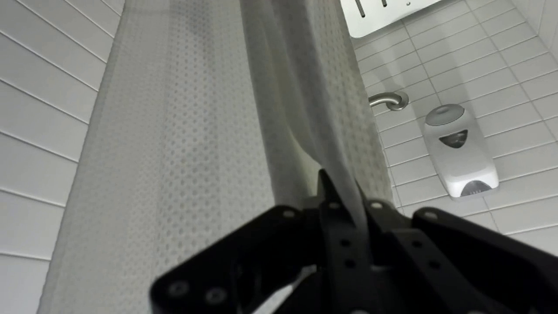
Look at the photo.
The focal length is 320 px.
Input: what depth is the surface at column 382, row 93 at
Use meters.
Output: 1.25 metres
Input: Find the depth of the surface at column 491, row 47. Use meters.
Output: 1.14 metres
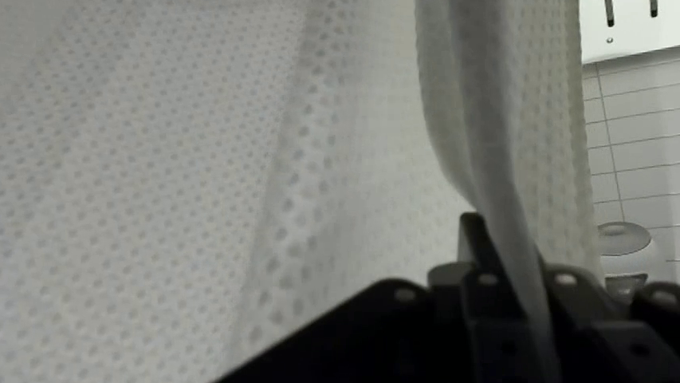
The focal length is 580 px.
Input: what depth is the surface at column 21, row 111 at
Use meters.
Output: 0.31 metres
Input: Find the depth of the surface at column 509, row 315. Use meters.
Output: 0.11 metres
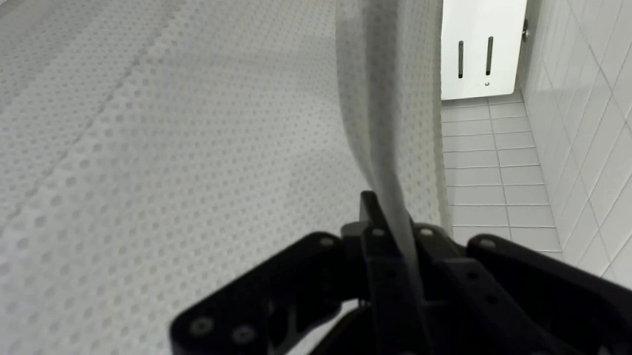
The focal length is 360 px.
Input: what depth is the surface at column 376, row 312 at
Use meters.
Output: 0.08 metres
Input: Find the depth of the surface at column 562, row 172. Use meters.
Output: 0.94 metres
